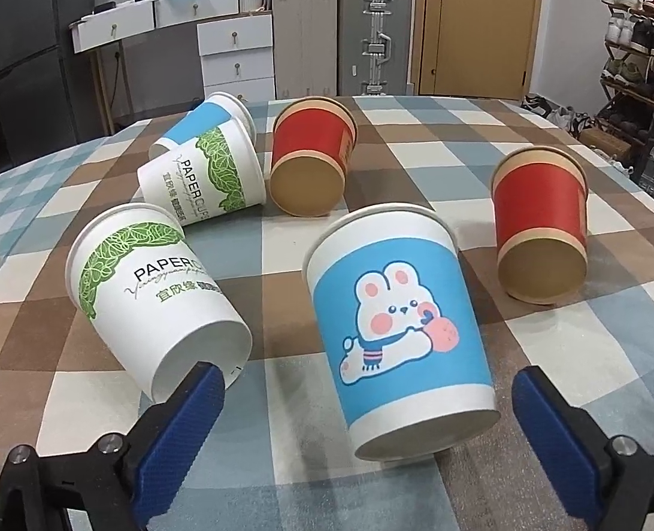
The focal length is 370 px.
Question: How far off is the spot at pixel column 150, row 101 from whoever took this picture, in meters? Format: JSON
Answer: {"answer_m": 1.90}

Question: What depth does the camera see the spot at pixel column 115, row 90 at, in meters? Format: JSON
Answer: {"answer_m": 1.79}

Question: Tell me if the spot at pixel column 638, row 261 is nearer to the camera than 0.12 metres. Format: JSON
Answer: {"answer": false}

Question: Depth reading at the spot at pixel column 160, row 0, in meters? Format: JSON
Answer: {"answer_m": 1.22}

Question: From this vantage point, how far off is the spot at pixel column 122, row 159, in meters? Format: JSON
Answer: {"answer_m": 0.40}

